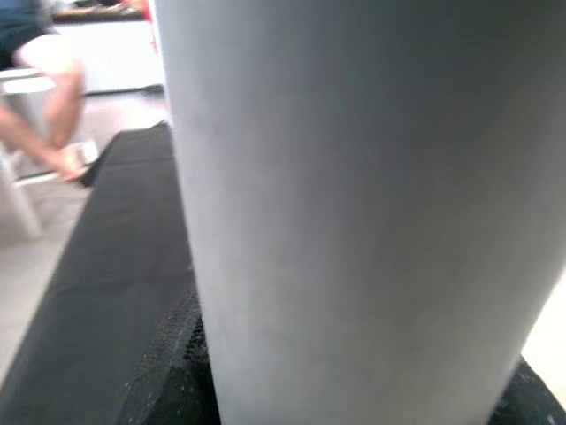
Q: Is the leg at pixel (354, 220) in excess of 10 cm from the lens? (Y/N)
A: N
Q: Need to know the nearer one: point (389, 179) or point (531, 381).
A: point (389, 179)
Q: I want to know how far point (533, 221) is from the camera.
A: 4.7 cm
Q: How far into the scene is point (233, 301), counting from the camera?
A: 5.6 cm
Q: Estimate how far from the lens point (348, 407) is.
A: 6.2 cm
